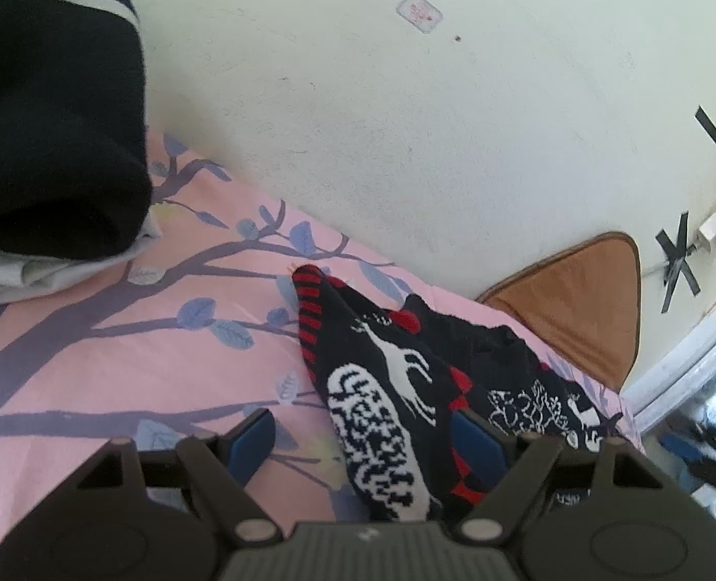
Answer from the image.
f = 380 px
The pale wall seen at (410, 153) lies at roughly 0.341 meters from the camera.
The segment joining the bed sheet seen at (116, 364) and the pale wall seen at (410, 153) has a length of 0.297 meters.
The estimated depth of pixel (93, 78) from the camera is 0.128 meters.
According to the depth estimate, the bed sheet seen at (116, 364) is 0.140 meters from the camera.
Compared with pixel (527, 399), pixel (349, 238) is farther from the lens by 0.065 meters.
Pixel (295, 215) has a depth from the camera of 0.350 meters.
